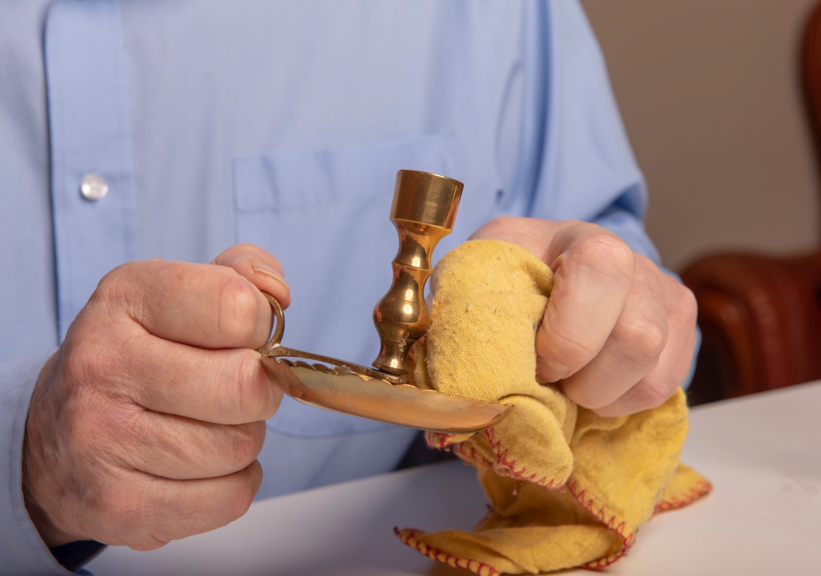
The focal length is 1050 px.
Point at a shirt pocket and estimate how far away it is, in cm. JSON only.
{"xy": [331, 247], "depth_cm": 50.0}
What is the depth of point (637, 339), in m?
0.305
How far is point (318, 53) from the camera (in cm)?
49.5
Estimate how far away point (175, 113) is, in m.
0.458
